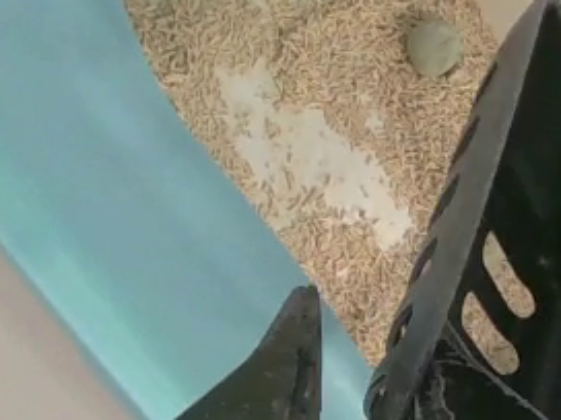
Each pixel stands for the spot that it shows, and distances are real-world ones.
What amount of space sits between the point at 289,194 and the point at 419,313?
0.283 m

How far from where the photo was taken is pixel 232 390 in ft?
0.324

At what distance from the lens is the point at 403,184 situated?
17.45 inches

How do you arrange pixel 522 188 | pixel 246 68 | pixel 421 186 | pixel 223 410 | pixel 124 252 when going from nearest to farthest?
pixel 223 410
pixel 522 188
pixel 124 252
pixel 246 68
pixel 421 186

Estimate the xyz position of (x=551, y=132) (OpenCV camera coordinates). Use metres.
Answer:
(0.065, -0.018, 0.186)

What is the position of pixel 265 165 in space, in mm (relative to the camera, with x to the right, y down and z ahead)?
(-7, -22, 401)

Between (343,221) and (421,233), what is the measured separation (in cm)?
5.2

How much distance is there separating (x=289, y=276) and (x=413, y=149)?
0.803 ft

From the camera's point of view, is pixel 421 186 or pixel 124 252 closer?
pixel 124 252

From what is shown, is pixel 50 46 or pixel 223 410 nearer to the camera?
pixel 223 410

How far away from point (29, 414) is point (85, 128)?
0.167 metres

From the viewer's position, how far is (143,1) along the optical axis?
1.247 feet

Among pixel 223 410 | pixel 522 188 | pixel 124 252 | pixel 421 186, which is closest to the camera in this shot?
pixel 223 410

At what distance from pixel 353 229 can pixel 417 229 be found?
4.3 centimetres

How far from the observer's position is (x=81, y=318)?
10.10 inches

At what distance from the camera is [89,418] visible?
1.135ft

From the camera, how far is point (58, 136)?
22.1 cm

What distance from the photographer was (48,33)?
20.1cm

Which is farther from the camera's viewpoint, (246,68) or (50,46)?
(246,68)

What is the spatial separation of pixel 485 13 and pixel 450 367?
1.327ft

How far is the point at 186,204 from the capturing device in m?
0.214

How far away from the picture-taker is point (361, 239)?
425 millimetres

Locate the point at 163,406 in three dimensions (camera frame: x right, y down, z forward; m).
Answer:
(-0.037, 0.064, 0.265)
